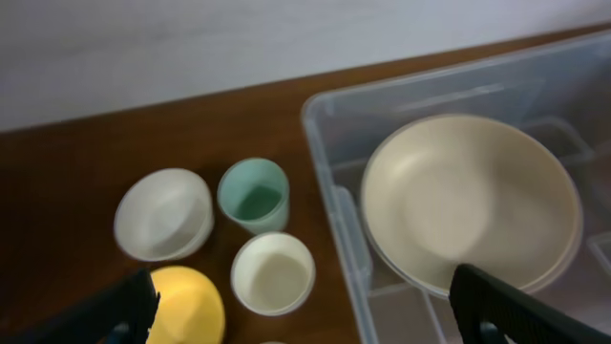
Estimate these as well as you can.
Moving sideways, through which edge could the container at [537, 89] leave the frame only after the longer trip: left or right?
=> left
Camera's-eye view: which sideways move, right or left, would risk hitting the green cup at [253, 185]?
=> left
